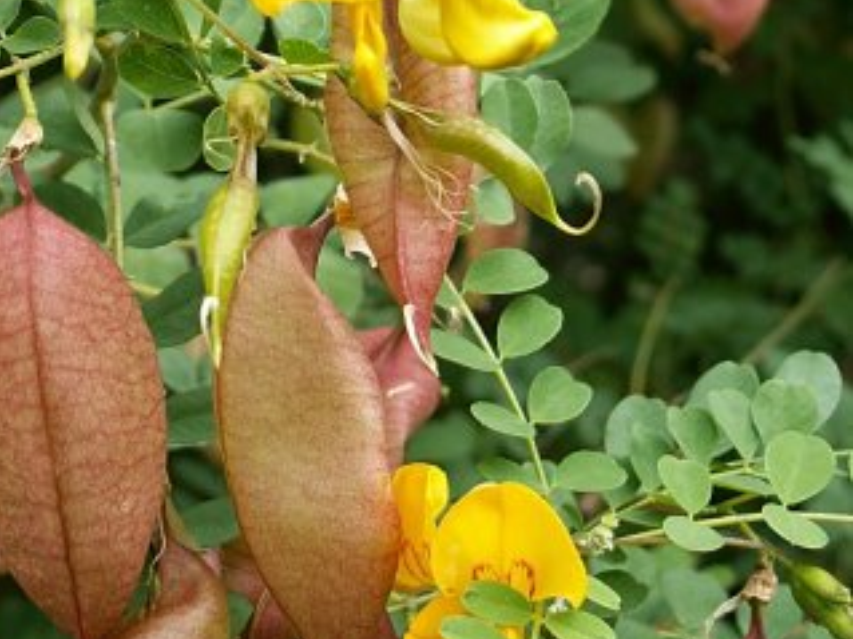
1. What's nearer the camera in this picture, the point at column 298, row 207 or the green stem seen at column 498, row 375?
The green stem seen at column 498, row 375.
2. Give me the range from the camera to the papery pod seen at column 57, row 415. (in cm) No need to be exact.
About 39 cm.
3. How far apart, point to point, are the papery pod seen at column 57, row 415 and the green stem seen at column 498, row 375, in cm? No need to be exact.
About 7 cm.
4. Depth of the point at column 429, row 145 from the viewer, in cm? No need to be exact.
About 40 cm.
